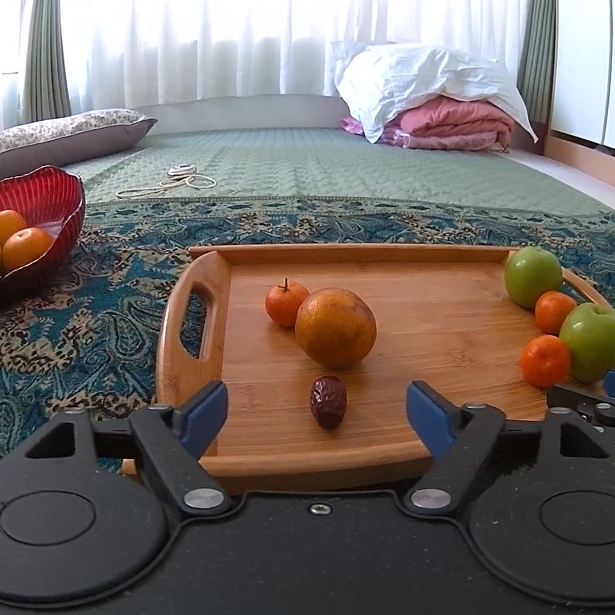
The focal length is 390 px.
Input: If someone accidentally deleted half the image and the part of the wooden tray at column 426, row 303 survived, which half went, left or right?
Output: Left
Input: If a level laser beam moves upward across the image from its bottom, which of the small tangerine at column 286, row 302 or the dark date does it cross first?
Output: The dark date
